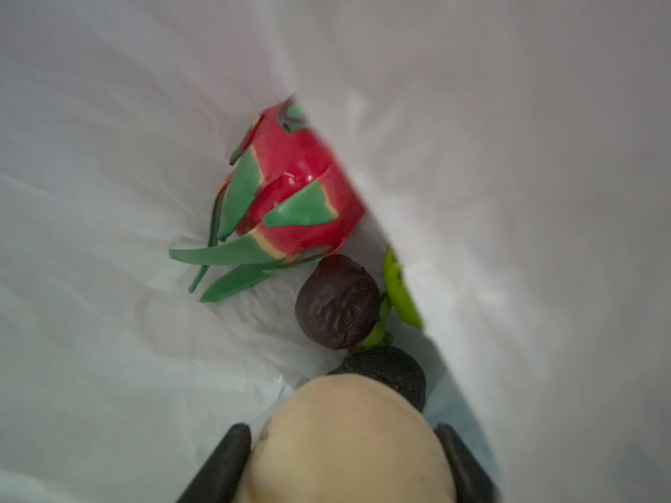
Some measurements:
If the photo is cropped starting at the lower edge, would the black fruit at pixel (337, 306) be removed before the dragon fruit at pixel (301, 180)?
yes
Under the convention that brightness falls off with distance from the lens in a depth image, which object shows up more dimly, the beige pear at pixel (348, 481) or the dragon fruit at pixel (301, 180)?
the dragon fruit
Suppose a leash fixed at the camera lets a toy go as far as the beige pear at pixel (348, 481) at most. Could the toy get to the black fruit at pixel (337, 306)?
no
